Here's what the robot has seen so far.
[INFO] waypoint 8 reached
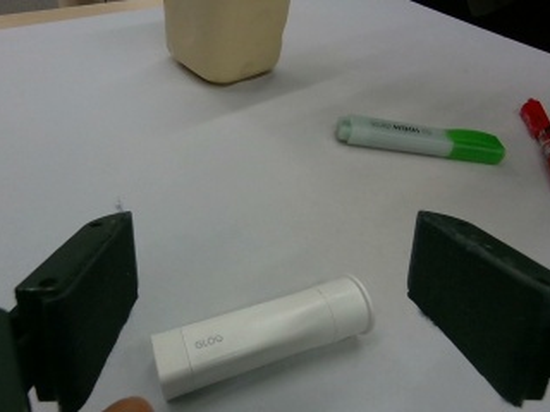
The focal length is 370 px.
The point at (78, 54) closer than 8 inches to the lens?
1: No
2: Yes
1: No

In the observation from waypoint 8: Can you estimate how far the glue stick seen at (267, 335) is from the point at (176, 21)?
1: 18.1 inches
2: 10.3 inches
2: 10.3 inches

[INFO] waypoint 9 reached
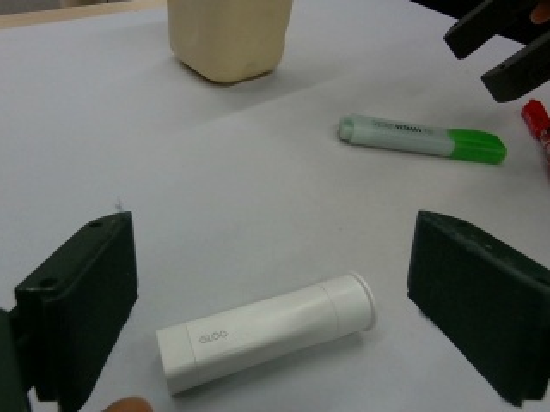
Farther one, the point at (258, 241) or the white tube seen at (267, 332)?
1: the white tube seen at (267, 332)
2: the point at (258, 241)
2: the point at (258, 241)

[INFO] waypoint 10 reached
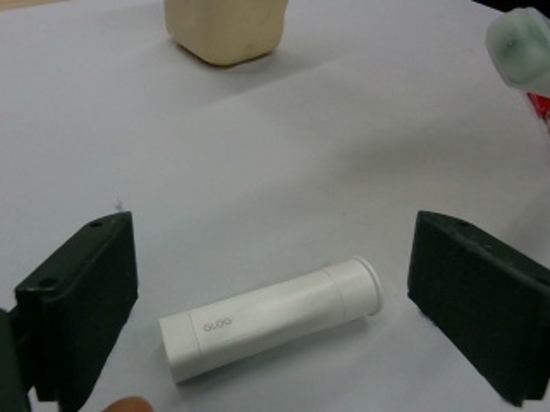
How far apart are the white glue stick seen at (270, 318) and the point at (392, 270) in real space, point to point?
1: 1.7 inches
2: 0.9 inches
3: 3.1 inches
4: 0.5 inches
3: 3.1 inches

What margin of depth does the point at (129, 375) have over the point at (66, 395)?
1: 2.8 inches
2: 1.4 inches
1: 2.8 inches

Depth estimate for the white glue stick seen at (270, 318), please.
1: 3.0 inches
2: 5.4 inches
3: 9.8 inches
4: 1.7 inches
2: 5.4 inches

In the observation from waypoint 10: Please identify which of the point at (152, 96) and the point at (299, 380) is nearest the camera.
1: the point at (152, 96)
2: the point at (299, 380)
2: the point at (299, 380)

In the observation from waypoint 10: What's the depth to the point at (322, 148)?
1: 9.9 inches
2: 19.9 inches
1: 9.9 inches

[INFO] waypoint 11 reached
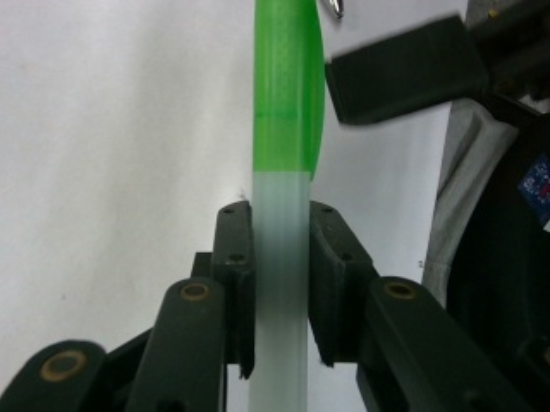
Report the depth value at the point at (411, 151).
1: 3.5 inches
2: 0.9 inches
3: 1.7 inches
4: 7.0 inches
4: 7.0 inches

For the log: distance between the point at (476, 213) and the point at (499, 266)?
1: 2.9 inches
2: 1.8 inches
2: 1.8 inches

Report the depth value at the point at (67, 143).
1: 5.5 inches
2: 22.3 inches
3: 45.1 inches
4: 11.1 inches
1: 5.5 inches

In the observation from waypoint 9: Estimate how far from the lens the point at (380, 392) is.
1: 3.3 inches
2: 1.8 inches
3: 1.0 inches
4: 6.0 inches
4: 6.0 inches

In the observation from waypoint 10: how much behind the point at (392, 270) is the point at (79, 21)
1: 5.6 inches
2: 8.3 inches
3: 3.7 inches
1: 5.6 inches

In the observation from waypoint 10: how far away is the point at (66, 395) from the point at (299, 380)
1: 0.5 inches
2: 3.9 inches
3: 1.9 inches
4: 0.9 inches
2: 3.9 inches

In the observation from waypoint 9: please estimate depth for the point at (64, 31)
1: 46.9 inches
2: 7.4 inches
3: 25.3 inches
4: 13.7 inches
4: 13.7 inches

